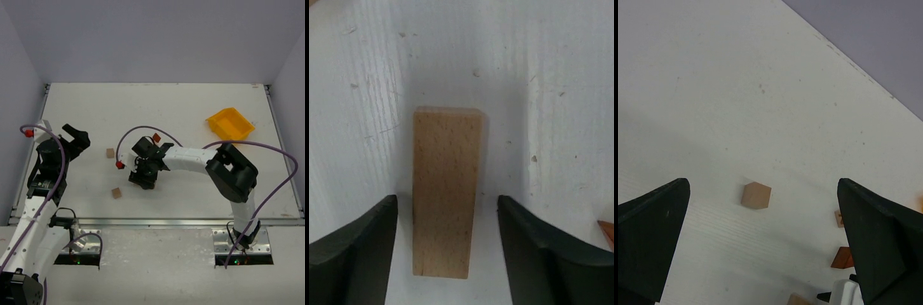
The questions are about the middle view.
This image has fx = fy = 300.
The depth of the table at 581,88 is 13.4 centimeters.
The depth of pixel 550,55 is 12.9 centimeters.
The depth of the long block at 446,188 is 13.4 centimeters.
The depth of pixel 390,150 is 14.4 centimeters.
